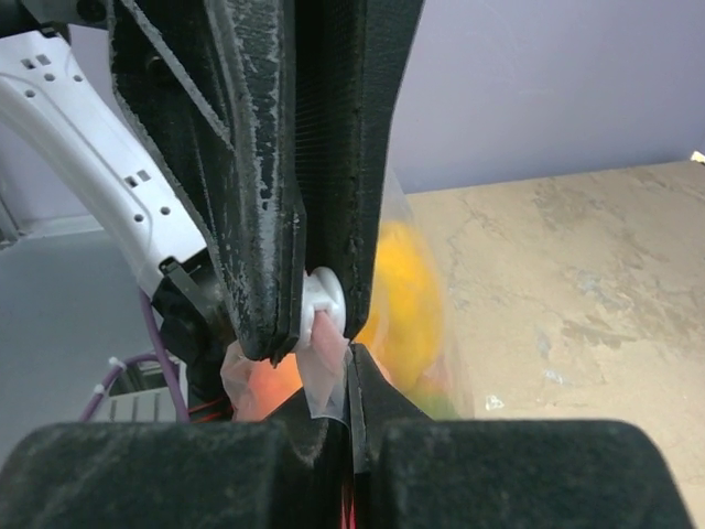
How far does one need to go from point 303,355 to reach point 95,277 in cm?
51.8

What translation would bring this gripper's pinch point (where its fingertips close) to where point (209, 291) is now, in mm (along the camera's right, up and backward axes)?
(-96, 9, -180)

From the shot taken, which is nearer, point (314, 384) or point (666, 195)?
point (314, 384)

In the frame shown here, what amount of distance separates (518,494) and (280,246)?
0.056 metres

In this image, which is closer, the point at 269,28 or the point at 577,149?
the point at 269,28

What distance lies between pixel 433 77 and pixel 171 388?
18.67 inches

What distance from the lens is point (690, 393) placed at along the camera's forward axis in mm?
433

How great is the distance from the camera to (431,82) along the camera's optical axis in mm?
611

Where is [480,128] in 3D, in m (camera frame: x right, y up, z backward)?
(0.179, 0.190, -0.670)

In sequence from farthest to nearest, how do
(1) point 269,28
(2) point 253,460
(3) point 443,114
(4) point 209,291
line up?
(3) point 443,114, (4) point 209,291, (1) point 269,28, (2) point 253,460

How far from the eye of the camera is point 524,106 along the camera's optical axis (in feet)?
2.181

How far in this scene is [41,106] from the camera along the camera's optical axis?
321 millimetres

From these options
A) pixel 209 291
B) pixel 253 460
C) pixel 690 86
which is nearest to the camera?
pixel 253 460

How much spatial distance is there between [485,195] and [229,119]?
0.632 meters

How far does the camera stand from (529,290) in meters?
0.532

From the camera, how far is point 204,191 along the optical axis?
10.3 centimetres

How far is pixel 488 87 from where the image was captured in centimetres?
63.4

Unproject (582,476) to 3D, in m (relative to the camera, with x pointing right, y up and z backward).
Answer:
(0.016, -0.014, -0.032)

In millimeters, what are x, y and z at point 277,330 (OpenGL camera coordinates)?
(-13, -11, -82)

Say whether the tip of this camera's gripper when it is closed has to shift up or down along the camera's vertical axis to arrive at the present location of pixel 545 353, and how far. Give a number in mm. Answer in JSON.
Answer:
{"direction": "down", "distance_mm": 59}

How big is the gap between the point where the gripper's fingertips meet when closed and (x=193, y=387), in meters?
0.294

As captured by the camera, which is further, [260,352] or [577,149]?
[577,149]

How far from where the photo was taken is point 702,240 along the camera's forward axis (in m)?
0.604

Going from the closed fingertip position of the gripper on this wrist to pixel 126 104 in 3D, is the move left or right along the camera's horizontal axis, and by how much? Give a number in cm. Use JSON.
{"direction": "left", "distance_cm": 5.1}

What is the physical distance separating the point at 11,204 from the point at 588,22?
75.3 centimetres

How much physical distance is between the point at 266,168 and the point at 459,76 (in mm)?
604

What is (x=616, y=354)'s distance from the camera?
46.6 cm
